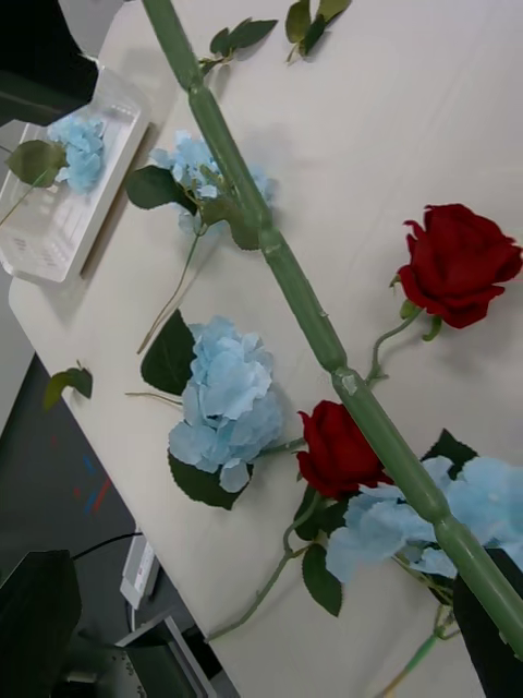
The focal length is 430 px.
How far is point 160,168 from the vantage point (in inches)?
20.67

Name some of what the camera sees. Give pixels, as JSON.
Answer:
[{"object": "held stem", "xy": [316, 327]}]

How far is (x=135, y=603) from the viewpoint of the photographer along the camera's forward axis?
1.580 m

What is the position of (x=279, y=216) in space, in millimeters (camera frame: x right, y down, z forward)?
(27, -153, 488)

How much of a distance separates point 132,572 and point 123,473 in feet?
4.199

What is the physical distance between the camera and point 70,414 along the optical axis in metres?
2.261

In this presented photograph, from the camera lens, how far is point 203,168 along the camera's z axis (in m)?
0.471

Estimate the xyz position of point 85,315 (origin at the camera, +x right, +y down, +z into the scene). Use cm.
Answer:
(-30.1, -6.1, 75.6)

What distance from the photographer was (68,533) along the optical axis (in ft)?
6.734

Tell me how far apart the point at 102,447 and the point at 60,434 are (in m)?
1.865

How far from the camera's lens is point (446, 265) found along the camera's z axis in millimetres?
288

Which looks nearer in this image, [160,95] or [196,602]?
[196,602]

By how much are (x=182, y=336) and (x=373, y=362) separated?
0.187 metres

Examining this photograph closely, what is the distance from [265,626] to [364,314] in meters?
0.308

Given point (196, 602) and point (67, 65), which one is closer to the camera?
point (67, 65)

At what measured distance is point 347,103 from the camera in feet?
1.491

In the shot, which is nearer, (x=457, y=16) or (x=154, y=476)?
(x=457, y=16)

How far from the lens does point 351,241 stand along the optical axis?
0.418 metres
